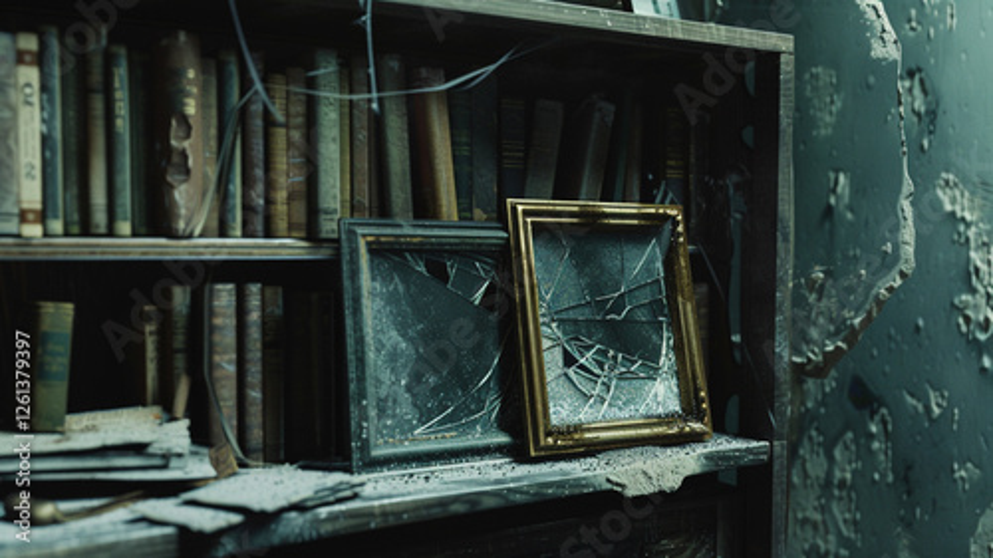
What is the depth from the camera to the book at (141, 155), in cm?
119.0
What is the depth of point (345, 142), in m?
1.317
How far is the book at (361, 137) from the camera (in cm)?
132.4
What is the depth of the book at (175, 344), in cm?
121.1
